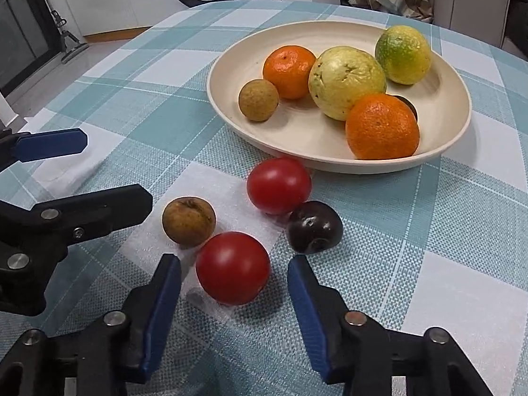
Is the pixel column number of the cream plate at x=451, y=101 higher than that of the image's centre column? yes
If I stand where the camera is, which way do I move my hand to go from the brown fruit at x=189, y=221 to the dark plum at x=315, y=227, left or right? right
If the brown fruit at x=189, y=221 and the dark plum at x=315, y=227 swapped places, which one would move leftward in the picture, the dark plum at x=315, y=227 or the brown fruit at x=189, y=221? the dark plum
